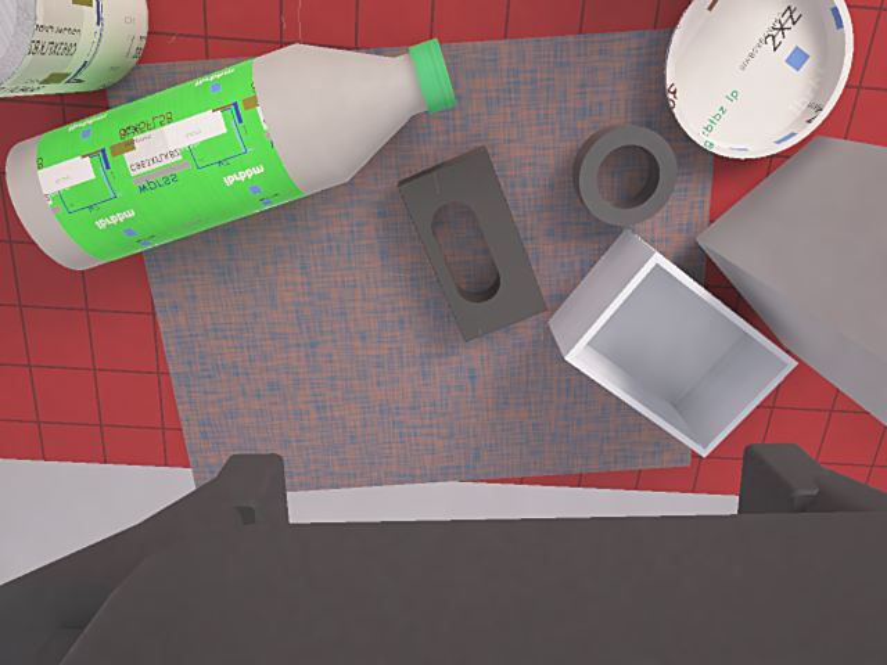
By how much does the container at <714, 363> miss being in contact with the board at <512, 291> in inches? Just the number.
0.4
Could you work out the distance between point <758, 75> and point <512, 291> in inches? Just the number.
6.4
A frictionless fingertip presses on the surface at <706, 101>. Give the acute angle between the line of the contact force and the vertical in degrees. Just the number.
0
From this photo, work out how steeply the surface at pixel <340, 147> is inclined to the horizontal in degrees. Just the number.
40
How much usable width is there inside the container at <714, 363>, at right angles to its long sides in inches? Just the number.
2.4
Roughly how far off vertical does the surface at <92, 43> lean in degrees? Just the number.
0
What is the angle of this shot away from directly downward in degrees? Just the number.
21
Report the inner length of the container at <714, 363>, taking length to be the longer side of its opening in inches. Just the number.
3.6
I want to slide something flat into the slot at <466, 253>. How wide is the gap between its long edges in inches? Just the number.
1.0
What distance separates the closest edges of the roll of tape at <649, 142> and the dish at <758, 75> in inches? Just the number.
0.4
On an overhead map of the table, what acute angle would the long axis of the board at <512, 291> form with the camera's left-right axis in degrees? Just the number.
67
